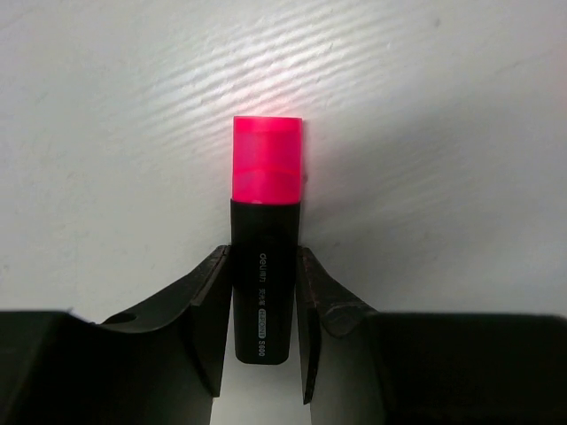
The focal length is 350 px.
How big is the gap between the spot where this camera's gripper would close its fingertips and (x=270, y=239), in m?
0.018

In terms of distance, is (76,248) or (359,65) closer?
(359,65)

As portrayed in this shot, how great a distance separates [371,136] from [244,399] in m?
0.139

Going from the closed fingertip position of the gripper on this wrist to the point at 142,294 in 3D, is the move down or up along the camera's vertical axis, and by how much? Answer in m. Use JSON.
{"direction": "down", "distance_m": 0.021}

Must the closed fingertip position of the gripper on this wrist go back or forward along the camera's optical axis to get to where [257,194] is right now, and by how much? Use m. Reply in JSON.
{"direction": "back", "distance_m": 0.021}

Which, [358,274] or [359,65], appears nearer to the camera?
[359,65]

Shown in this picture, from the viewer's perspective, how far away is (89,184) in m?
0.153

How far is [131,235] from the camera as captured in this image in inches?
6.19

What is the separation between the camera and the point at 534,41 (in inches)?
4.73

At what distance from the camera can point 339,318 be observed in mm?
73

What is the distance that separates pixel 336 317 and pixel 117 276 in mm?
126

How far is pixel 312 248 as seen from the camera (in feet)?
0.489

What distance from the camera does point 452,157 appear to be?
0.436 feet

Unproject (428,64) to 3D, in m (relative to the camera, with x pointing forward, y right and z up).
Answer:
(0.126, 0.055, 0.055)

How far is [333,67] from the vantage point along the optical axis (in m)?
0.130

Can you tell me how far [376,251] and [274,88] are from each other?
0.258ft

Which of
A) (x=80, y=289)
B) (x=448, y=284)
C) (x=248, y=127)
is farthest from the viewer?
(x=80, y=289)

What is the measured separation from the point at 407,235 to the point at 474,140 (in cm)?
4.4

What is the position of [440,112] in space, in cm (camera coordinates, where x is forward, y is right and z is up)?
(12.9, 6.1, 3.9)

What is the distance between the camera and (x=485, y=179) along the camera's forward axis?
0.438 ft

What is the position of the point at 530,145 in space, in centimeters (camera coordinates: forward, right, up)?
(12.9, 9.5, 2.6)

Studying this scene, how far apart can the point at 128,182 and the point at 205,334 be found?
3.47 inches

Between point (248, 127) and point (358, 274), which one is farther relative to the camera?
point (358, 274)

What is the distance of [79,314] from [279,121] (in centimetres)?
13.8

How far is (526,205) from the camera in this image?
134mm

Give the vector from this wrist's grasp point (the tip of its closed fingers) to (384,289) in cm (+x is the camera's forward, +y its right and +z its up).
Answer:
(0.1, 5.2, -1.5)

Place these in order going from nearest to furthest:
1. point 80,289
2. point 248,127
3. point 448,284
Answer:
1. point 248,127
2. point 448,284
3. point 80,289
